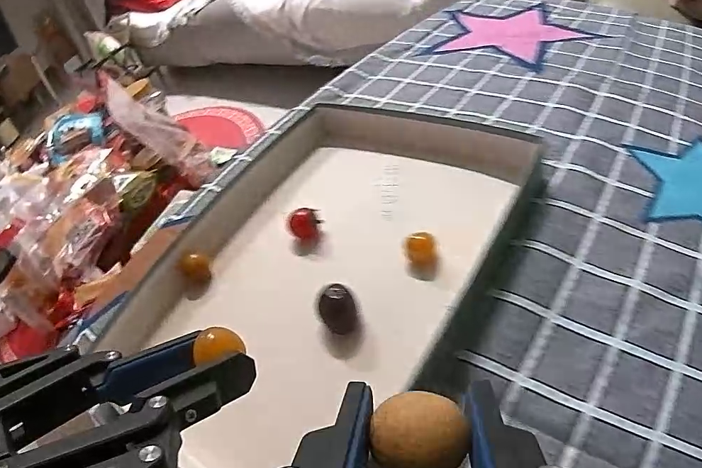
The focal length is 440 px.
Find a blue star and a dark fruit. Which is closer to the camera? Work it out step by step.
Blue star: pixel (693, 187), depth ≈ 27.8 cm
Dark fruit: pixel (338, 309), depth ≈ 23.5 cm
Comparison: 23.5 < 27.8
Closer to the camera: dark fruit
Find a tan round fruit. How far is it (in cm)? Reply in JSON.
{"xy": [420, 434], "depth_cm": 9.9}
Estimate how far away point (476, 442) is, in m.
0.100
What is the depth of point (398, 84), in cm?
42.6
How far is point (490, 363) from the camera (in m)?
0.225
